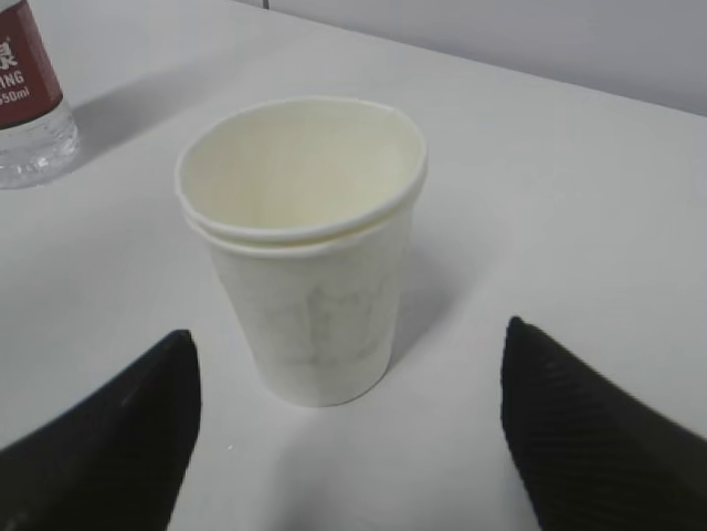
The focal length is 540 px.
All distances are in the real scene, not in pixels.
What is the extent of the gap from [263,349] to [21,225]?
0.18 m

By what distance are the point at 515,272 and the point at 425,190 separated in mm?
74

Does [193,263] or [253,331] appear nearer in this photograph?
[253,331]

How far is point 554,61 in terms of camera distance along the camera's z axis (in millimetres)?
407

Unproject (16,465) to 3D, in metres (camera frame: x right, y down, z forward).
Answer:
(-0.043, 0.028, 0.069)

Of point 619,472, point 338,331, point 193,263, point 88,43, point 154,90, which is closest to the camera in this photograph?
point 619,472

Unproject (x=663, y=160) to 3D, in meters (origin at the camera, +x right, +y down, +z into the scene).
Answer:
(0.178, -0.049, 0.318)

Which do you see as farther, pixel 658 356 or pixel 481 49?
pixel 481 49

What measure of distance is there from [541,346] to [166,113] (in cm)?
33.3

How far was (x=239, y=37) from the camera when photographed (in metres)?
0.48

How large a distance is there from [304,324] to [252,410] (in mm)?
53

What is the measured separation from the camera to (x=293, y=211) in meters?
0.20

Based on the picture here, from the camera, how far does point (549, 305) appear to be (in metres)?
0.23

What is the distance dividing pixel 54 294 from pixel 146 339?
0.176ft

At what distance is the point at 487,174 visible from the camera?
0.31m

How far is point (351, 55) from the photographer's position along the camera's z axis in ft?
1.46

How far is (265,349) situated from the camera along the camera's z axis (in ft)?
0.57

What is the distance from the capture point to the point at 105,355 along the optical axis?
213mm

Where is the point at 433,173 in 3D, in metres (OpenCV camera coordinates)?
(0.044, -0.042, 0.311)

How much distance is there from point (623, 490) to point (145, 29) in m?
0.53

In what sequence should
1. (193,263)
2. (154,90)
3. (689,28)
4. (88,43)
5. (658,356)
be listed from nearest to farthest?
(658,356), (193,263), (689,28), (154,90), (88,43)

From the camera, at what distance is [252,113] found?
17.8cm

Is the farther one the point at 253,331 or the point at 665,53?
the point at 665,53
